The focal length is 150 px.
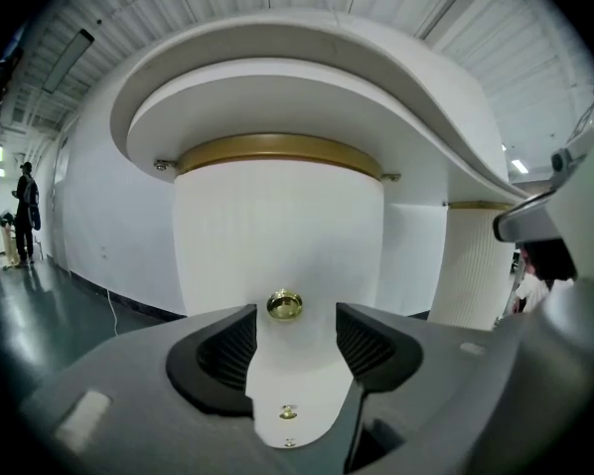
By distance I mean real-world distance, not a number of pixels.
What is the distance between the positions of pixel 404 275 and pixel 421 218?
1.061 feet

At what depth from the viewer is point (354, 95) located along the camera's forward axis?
0.065 m

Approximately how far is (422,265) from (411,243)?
0.167m

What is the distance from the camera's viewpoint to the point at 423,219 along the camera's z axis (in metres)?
0.654

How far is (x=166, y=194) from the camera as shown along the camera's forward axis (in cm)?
62.5

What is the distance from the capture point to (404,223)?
65.4 cm

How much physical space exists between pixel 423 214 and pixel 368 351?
89.0 centimetres

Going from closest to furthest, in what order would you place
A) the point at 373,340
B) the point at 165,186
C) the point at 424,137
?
the point at 373,340
the point at 424,137
the point at 165,186

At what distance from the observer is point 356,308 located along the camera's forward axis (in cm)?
8.5

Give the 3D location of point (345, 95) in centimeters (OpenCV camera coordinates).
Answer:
(2.8, -8.5, 6.6)

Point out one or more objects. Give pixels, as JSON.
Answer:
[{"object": "small brass knob", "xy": [285, 305]}]

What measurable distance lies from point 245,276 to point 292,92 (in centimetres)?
12.6

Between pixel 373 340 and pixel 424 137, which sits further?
pixel 424 137

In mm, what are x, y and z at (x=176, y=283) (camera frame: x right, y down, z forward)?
(-656, 255, 681)

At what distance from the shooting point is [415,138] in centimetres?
9.7

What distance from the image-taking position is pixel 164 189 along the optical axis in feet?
2.041

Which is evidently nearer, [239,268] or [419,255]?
[239,268]

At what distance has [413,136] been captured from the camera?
0.095 metres
